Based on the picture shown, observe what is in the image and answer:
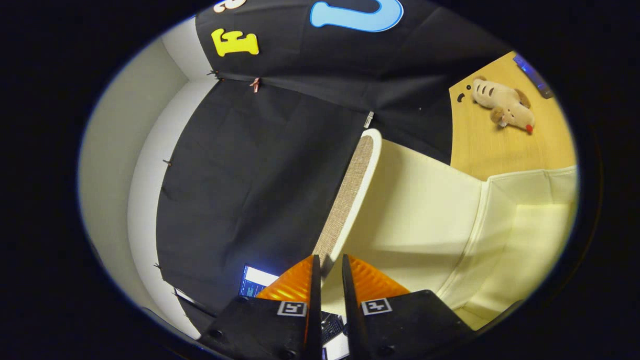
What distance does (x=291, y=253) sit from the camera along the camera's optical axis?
0.778 meters

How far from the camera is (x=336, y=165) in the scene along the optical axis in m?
0.817

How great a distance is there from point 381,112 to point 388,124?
83 mm

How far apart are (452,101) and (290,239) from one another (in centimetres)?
102.3

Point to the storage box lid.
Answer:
(351, 195)

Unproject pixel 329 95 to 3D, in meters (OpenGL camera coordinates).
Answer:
(0.046, 0.529, -0.831)

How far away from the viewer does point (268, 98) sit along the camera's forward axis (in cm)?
88.8

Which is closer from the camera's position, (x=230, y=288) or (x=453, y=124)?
(x=453, y=124)

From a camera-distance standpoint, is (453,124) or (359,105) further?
(359,105)

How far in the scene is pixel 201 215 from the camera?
31.18 inches

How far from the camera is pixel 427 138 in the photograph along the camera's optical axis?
0.727 meters

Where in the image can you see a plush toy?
(502, 106)

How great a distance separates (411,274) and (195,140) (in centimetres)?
122.6

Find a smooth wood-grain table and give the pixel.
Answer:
[488, 142]

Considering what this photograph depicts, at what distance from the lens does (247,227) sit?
78.7 centimetres

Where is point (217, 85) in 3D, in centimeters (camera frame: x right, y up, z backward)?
(-79.5, 82.7, -93.4)

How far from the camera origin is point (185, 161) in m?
0.836

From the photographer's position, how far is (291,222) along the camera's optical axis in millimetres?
796

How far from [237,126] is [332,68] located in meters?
0.629
